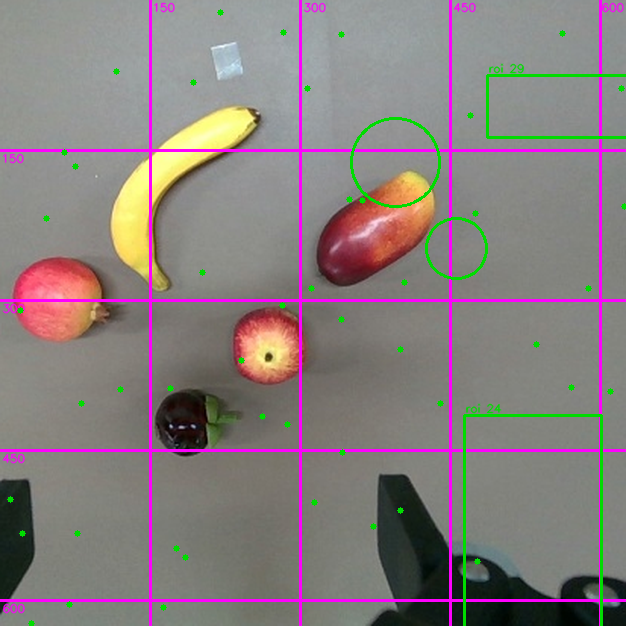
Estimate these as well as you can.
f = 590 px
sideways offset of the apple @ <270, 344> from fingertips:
0.032 meters right.
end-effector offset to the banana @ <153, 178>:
0.072 meters left, 0.111 meters up and 0.367 meters forward.
